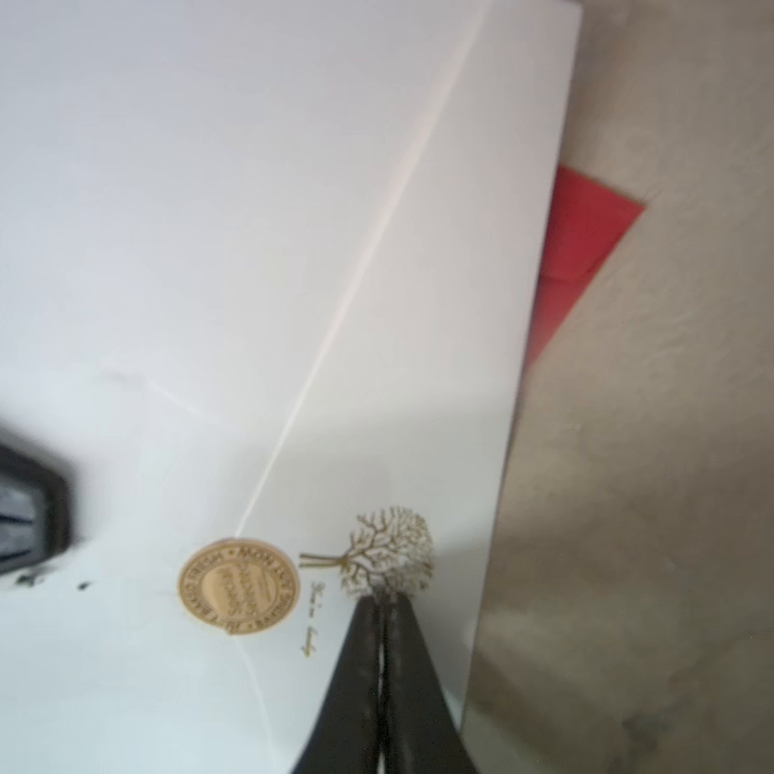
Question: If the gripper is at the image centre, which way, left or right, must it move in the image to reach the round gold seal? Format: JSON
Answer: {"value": "left"}

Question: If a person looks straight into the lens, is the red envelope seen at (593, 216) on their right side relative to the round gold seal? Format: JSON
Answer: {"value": "no"}

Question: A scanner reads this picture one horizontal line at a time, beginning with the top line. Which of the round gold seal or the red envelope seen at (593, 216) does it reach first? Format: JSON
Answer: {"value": "the red envelope"}

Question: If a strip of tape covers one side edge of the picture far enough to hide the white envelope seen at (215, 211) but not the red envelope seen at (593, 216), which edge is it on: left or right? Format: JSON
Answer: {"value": "left"}

